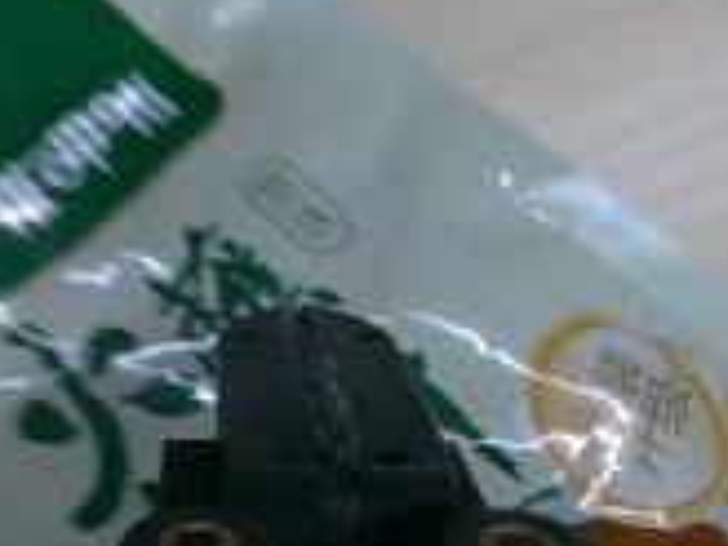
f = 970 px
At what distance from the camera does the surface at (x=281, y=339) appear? ~10.1 cm
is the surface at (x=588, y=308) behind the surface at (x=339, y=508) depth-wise yep
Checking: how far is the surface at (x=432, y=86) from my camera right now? ~15.6 cm
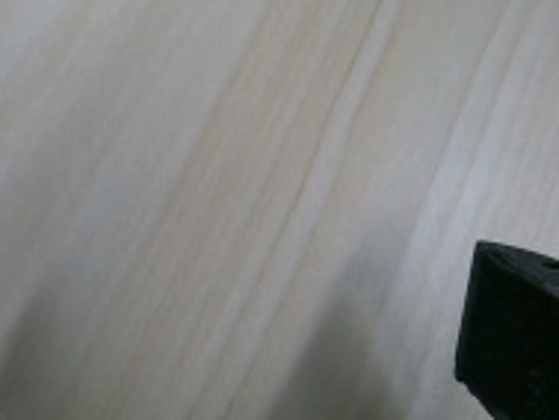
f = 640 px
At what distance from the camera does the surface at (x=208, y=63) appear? ~13.5 cm
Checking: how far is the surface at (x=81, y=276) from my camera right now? ~11.6 cm
